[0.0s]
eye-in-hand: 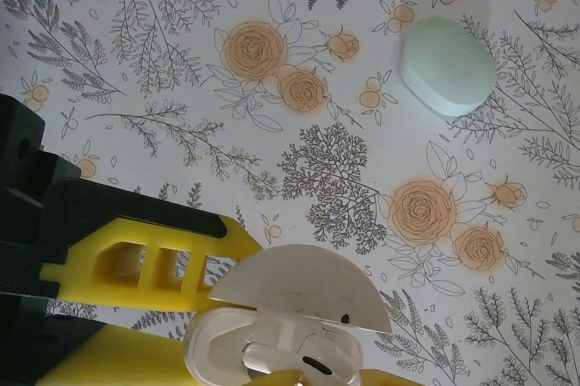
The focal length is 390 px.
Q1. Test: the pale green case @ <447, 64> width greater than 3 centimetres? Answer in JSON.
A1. {"result": true}

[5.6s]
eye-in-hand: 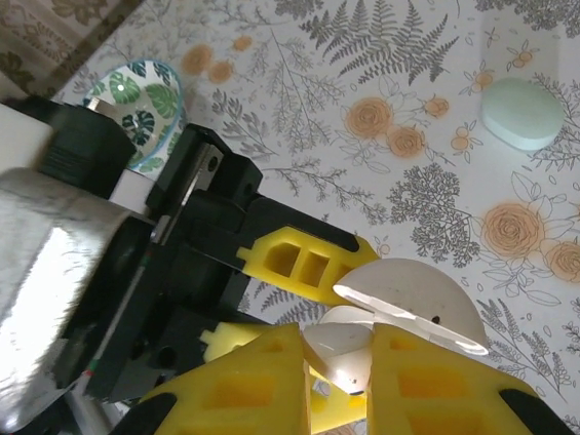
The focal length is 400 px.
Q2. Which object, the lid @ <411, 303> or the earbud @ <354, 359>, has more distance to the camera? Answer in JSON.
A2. {"result": "lid"}

